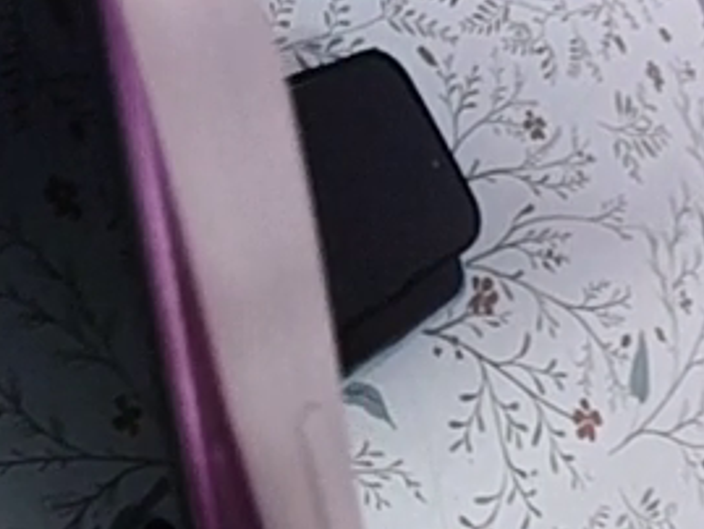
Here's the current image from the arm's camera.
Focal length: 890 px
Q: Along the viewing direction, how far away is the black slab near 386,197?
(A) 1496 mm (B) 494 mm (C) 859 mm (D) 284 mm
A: (D)
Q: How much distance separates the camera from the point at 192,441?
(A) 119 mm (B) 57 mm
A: (B)
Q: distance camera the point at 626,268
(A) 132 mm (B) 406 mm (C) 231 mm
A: (B)
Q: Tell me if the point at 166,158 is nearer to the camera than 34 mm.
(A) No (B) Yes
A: (A)
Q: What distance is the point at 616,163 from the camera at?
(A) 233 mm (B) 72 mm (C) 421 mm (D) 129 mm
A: (C)
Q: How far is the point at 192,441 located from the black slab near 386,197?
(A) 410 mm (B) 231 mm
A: (B)
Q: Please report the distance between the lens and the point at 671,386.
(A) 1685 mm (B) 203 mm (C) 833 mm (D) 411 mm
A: (D)
